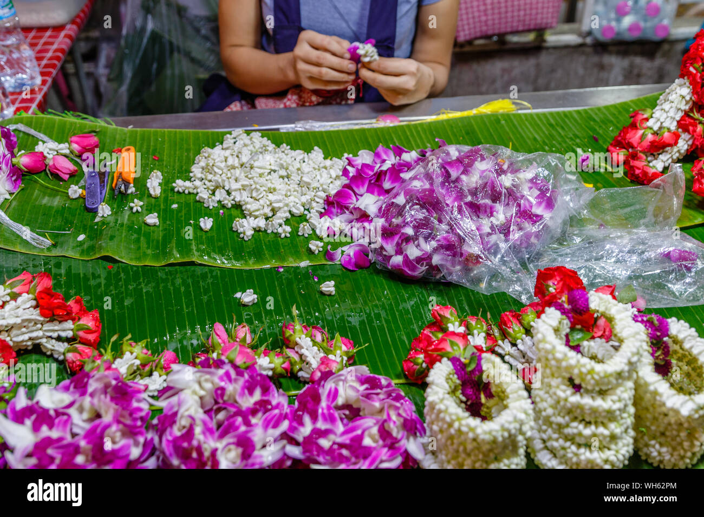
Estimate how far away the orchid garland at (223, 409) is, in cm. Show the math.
Edges: (154, 419), (289, 419)
True size ~ 11.1 cm
Size in the image = 289 - 154 = 135 px
Focal length ~ 850 px
Distance = focal length * true size / size in the image = 850 * 11.1 / 135 = 69.9 cm
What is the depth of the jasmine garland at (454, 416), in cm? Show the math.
Edges: (485, 352), (485, 468)
True size ~ 9.5 cm
Size in the image = 468 - 352 = 116 px
Distance = focal length * true size / size in the image = 850 * 9.5 / 116 = 69.6 cm
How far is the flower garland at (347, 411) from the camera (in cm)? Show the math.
Edges: (287, 429), (424, 429)
True size ~ 11.9 cm
Size in the image = 424 - 287 = 137 px
Distance = focal length * true size / size in the image = 850 * 11.9 / 137 = 73.8 cm
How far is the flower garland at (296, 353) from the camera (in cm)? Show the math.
Edges: (209, 337), (354, 358)
True size ~ 14.9 cm
Size in the image = sqrt((354 - 209)**2 + (358 - 337)**2) = 147 px
Distance = focal length * true size / size in the image = 850 * 14.9 / 147 = 86.2 cm
